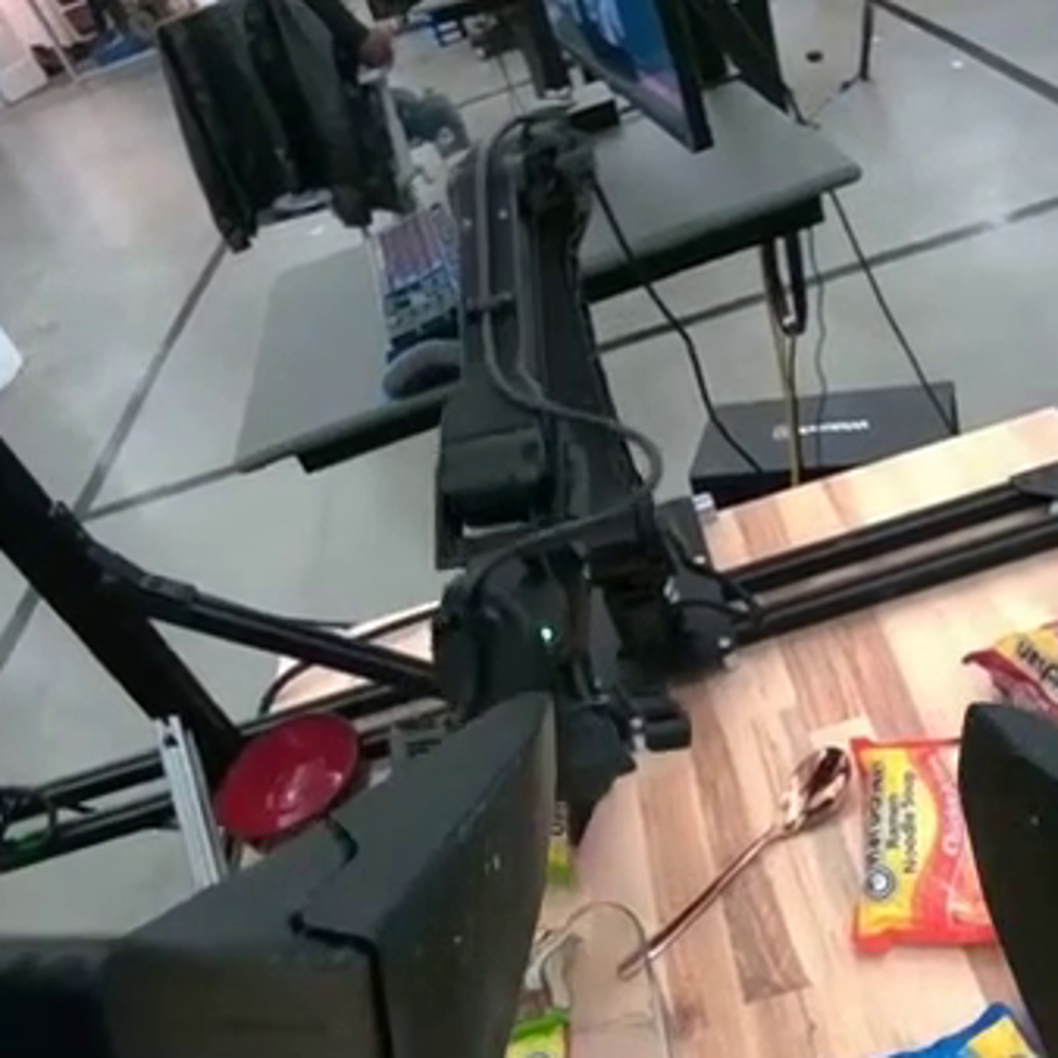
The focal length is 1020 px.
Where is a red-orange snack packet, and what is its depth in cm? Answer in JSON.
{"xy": [921, 906], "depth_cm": 59.2}
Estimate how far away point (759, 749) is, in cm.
74.1
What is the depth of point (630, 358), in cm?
308.8
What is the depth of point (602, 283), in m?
1.154
